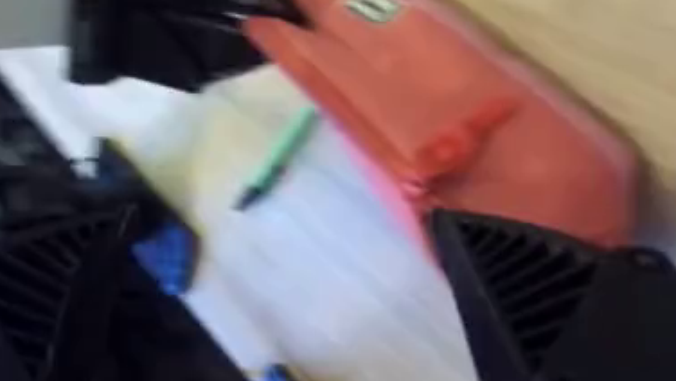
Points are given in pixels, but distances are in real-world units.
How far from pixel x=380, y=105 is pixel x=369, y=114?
0.3 inches
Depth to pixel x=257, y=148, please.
20.4 inches
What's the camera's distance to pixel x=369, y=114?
12.1 inches
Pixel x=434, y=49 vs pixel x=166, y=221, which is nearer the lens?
Pixel x=434, y=49
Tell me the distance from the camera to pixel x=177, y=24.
14.0 inches
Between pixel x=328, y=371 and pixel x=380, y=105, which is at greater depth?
Pixel x=328, y=371
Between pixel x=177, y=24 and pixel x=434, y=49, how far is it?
5.6 inches
